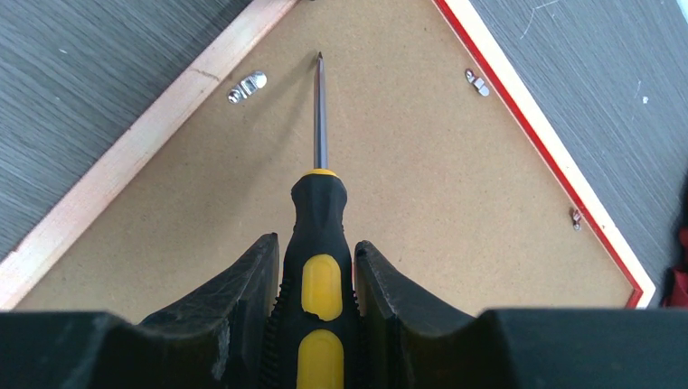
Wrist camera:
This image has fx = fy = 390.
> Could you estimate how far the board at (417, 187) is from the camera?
Roughly 26.5 cm
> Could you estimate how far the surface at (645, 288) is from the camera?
Roughly 39.2 cm
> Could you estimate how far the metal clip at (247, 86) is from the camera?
Roughly 20.7 cm
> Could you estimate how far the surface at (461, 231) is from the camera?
Roughly 28.7 cm
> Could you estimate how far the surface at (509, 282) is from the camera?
Roughly 31.6 cm
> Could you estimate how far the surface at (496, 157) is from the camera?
Roughly 29.7 cm
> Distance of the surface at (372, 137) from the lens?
Roughly 24.6 cm
